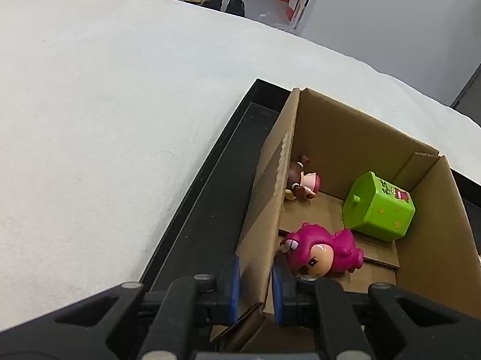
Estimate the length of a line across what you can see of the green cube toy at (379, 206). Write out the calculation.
Physical span ≈ 5.2 cm
Edge pixels: (367, 235), (390, 183)
Apparent span = √((390 - 367)² + (235 - 183)²) = 57 px
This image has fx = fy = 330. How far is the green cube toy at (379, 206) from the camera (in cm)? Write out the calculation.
Distance = focal length · physical span / apparent span = 330 · 5.2 / 57 = 30.1 cm
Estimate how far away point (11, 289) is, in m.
0.180
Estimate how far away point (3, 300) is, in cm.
17.2
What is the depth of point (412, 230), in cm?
29.0
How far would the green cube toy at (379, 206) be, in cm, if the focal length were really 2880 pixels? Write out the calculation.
Distance = focal length · physical span / apparent span = 2880 · 5.2 / 57 = 262.7 cm
